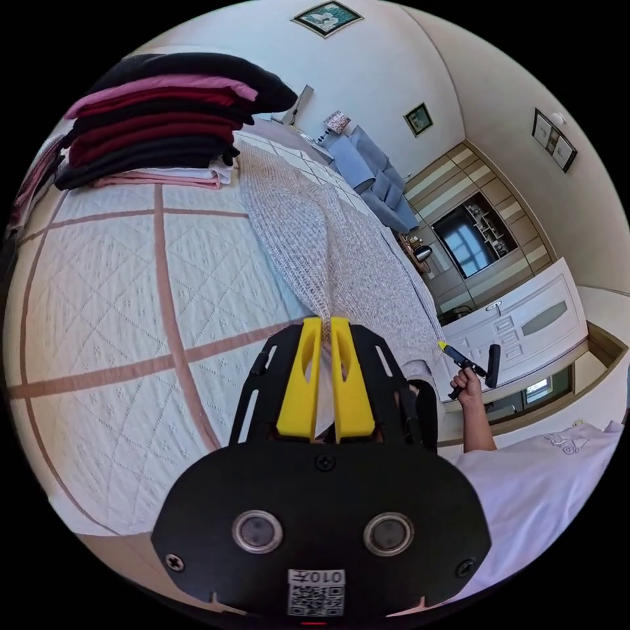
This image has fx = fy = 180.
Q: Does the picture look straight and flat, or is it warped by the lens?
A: It is strongly warped by a fisheye lens, with black around the round image.
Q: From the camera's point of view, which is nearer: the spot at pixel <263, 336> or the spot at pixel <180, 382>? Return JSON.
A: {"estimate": "spot at pixel <180, 382>"}
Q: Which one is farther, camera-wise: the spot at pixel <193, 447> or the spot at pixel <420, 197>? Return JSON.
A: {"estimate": "spot at pixel <420, 197>"}
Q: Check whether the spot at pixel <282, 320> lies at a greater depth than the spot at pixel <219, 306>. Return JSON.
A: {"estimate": true}
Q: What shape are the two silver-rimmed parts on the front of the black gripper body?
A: Round
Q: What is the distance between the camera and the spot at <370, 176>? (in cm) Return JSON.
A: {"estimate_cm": 153.0}
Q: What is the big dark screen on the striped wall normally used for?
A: Watching TV
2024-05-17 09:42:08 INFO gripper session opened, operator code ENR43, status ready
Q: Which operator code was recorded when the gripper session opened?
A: The operator code recorded was ENR43.
